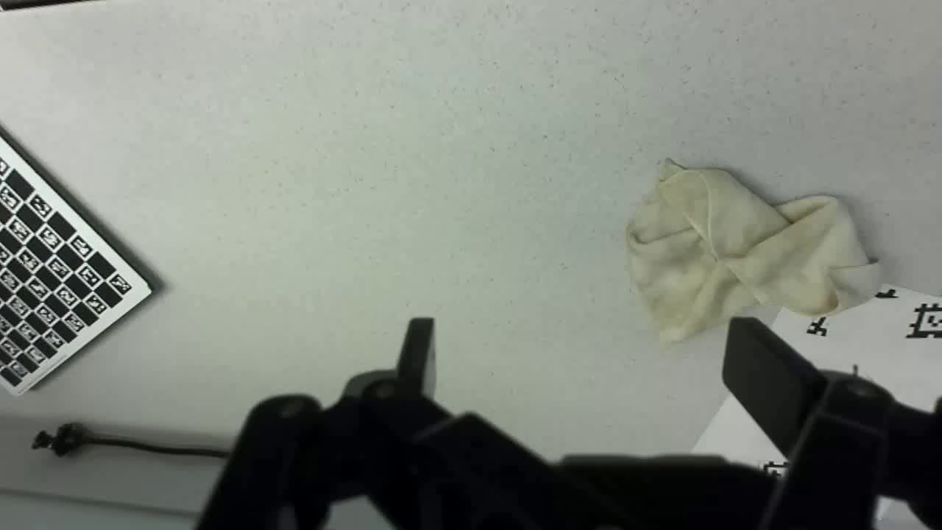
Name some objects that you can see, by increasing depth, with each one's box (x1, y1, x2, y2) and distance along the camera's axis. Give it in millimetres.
1. beige cloth: [627, 160, 881, 341]; 495 mm
2. white paper with markers: [693, 286, 942, 468]; 517 mm
3. checkered calibration board: [0, 138, 151, 395]; 688 mm

